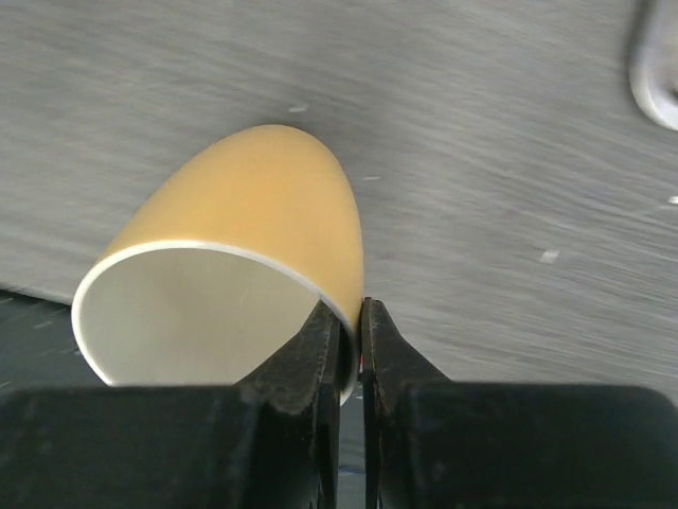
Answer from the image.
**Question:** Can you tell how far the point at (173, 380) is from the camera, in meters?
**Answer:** The point at (173, 380) sits about 0.151 meters away.

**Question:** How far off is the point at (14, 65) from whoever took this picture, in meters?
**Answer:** It's 0.212 meters away.

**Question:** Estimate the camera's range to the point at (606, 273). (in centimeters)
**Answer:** About 26.0 centimeters from the camera.

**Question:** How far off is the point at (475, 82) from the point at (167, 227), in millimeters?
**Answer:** About 176 millimeters, straight-line.

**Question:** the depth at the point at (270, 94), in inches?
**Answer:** Roughly 8.7 inches.

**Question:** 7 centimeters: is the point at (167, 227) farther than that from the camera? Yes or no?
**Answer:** Yes.

